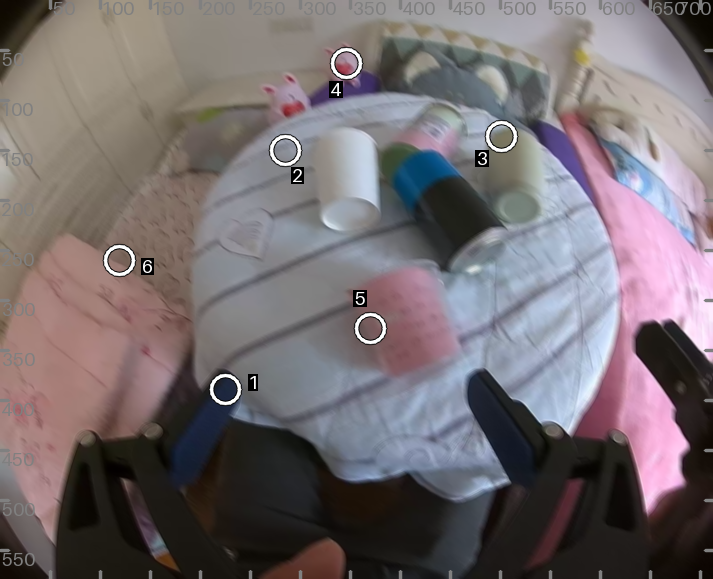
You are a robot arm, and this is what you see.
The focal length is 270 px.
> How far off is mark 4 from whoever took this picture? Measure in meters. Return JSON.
{"estimate_m": 0.690}
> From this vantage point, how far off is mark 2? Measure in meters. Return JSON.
{"estimate_m": 0.337}
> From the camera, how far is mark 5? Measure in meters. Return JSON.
{"estimate_m": 0.187}
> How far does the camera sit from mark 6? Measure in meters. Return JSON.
{"estimate_m": 0.836}
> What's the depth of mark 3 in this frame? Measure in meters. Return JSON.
{"estimate_m": 0.252}
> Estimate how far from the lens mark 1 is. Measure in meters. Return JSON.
{"estimate_m": 0.096}
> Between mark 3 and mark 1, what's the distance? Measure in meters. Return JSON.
{"estimate_m": 0.357}
